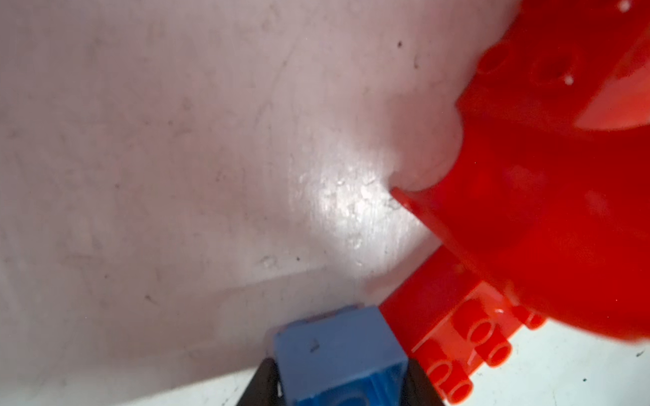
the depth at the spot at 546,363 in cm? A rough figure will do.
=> 16
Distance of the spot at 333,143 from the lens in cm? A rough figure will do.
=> 8
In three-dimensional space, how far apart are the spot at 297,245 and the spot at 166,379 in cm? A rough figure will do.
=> 5
